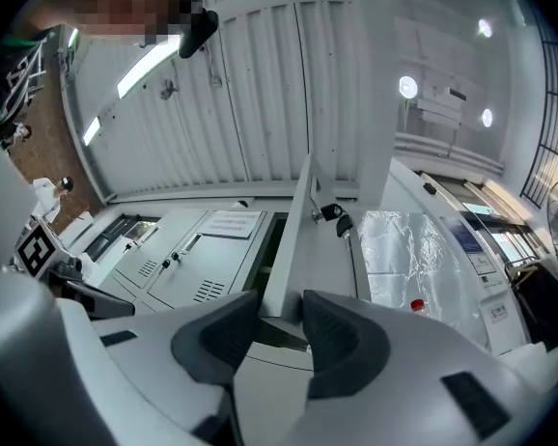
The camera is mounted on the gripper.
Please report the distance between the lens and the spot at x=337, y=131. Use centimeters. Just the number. 119.7
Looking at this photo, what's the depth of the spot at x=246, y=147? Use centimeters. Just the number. 148.8
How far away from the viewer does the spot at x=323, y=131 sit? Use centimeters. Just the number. 122.9
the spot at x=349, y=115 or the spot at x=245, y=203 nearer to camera spot at x=245, y=203
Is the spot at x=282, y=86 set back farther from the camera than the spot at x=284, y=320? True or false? True
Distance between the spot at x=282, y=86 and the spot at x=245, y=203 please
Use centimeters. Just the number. 120.3
